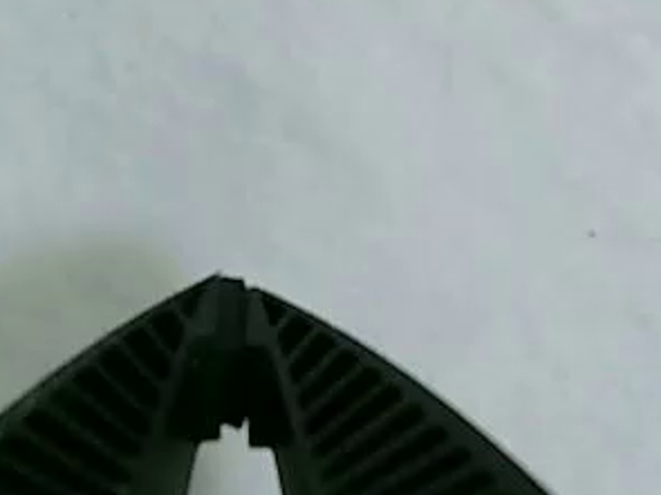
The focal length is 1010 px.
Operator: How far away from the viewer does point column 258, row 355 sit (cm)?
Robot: 11.5 cm.
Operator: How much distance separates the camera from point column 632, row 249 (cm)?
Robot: The depth is 14.2 cm.
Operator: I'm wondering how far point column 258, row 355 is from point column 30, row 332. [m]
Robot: Approximately 0.042 m.
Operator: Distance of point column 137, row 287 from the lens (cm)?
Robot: About 14.1 cm from the camera.
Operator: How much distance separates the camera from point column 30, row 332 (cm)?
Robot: Looks like 14.0 cm.
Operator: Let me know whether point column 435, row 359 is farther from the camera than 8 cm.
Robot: yes
